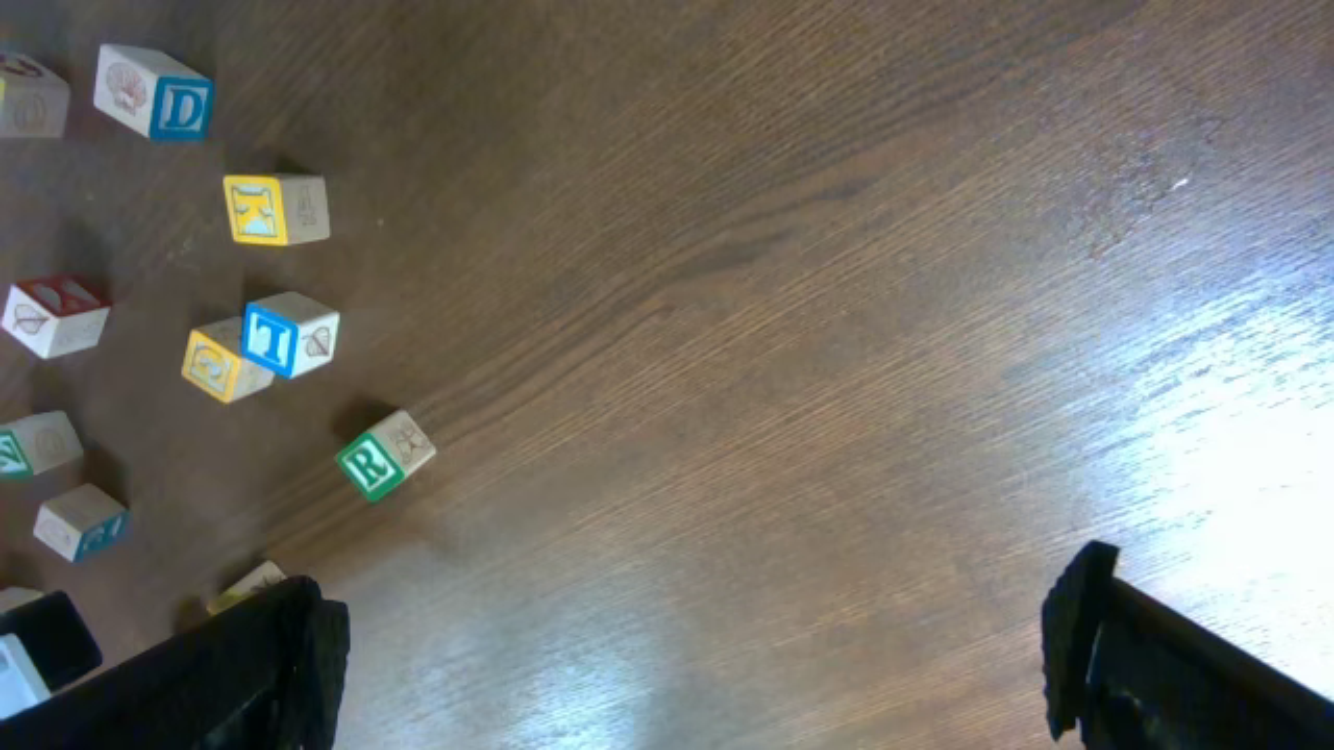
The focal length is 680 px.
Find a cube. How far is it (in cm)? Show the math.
Pixel: (390, 451)
Edge pixels: (352, 482), (419, 428)
Size in the image = √((419 - 352)² + (482 - 428)²) = 86 px
Real size ≈ 4.2 cm
Distance = focal length × real size / size in the image = 680 × 4.2 / 86 = 33.2 cm
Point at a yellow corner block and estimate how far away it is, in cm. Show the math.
Pixel: (253, 190)
Edge pixels: (251, 176), (260, 245)
Size in the image = √((260 - 251)² + (245 - 176)²) = 70 px
Real size ≈ 3.1 cm
Distance = focal length × real size / size in the image = 680 × 3.1 / 70 = 30.1 cm
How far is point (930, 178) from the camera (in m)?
0.270
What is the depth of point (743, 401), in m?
0.317
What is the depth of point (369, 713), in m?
0.445
